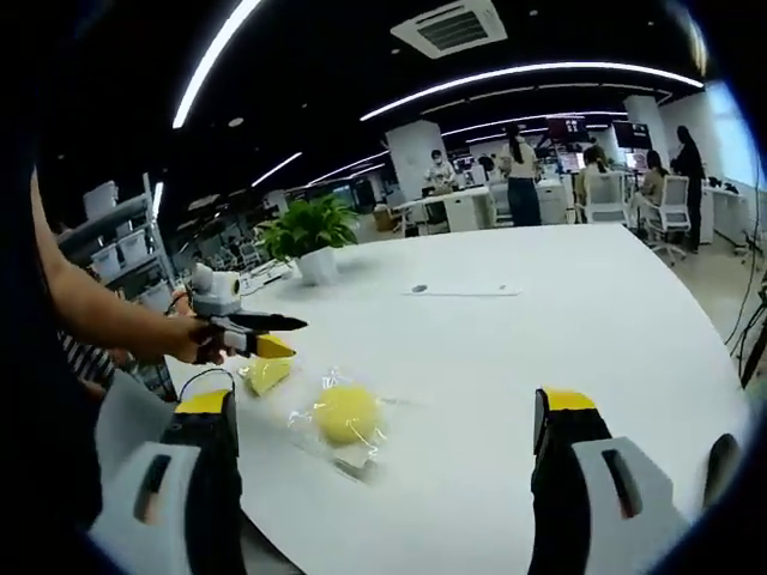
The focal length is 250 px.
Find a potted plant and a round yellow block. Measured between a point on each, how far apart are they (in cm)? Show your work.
Potted plant: pixel (305, 236), depth ≈ 83.3 cm
Round yellow block: pixel (344, 410), depth ≈ 27.4 cm
Offset across the image ≈ 38.9 cm
Depth offset = 83.3 - 27.4 = 55.9 cm
Total distance = √(offset across the image² + depth offset²) = √(38.9² + 55.9²) = 68.1 cm
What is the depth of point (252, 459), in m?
0.248
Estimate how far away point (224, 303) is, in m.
0.308
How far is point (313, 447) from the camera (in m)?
0.264
